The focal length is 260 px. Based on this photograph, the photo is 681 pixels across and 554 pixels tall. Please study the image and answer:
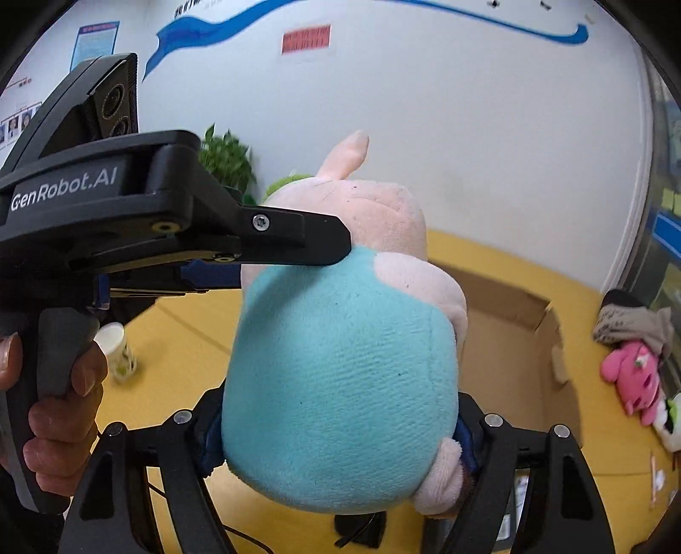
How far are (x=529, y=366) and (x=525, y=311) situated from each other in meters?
0.160

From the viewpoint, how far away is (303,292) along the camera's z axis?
0.088 metres

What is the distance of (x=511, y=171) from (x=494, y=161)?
67mm

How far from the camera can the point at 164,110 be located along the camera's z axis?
3.167 ft

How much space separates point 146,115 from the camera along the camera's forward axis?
1.027 metres

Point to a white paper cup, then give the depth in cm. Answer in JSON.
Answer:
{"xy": [117, 354], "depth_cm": 26.2}

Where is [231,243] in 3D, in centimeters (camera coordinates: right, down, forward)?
(-2.7, -1.3, 6.3)

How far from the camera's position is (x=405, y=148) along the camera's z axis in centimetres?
73.5

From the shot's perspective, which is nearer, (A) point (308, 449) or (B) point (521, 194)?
(A) point (308, 449)

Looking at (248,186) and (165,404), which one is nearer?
(165,404)

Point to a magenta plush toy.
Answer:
(634, 379)

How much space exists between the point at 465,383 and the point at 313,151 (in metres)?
0.892

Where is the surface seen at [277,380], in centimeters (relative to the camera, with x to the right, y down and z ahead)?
(-1.8, 2.7, 7.7)

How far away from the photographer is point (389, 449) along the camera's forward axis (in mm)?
63

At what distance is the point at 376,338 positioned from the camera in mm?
76

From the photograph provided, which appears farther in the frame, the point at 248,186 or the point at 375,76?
the point at 248,186

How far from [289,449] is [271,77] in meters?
1.112

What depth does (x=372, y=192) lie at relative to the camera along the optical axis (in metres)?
0.104

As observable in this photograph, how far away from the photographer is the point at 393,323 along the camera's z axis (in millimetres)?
78
